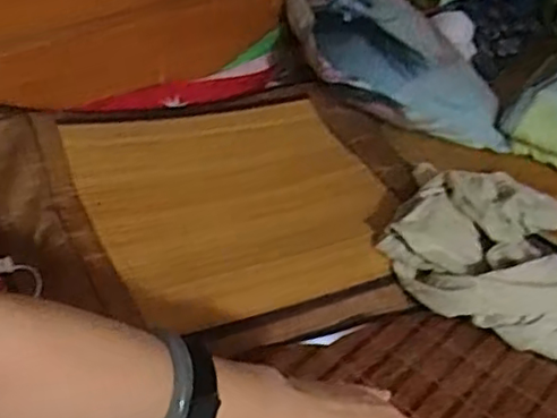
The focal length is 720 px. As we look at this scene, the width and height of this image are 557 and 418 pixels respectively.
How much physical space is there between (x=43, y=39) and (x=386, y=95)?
47.9cm

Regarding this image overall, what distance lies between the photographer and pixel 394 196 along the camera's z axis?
97.6cm

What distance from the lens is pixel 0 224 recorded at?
2.553 feet

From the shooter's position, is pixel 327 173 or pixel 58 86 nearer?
pixel 58 86

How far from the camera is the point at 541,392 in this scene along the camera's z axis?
32.85 inches

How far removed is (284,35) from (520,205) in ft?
1.447

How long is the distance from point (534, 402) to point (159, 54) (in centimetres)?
64.0

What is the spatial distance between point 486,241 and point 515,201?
0.321 ft

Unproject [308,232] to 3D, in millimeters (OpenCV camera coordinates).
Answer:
(34, 30, 899)

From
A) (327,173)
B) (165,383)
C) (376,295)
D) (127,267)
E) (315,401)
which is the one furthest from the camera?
(327,173)

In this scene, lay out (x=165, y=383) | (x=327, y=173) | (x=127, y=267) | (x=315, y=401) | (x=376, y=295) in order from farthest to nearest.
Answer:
1. (x=327, y=173)
2. (x=376, y=295)
3. (x=127, y=267)
4. (x=315, y=401)
5. (x=165, y=383)

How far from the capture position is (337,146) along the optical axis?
1.024 meters

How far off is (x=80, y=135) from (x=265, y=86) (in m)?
0.335

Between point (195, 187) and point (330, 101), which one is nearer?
point (195, 187)

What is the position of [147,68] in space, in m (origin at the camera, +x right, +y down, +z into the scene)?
(-0.182, -0.195, 0.993)

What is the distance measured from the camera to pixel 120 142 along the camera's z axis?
2.944 feet

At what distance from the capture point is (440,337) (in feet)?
2.871

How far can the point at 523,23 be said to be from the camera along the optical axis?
5.087 feet

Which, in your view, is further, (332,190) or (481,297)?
(332,190)

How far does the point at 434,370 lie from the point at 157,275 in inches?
12.82

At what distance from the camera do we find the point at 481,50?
55.30 inches

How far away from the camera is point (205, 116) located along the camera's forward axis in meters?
1.004

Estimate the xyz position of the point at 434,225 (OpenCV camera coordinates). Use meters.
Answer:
(0.179, 0.021, 0.891)
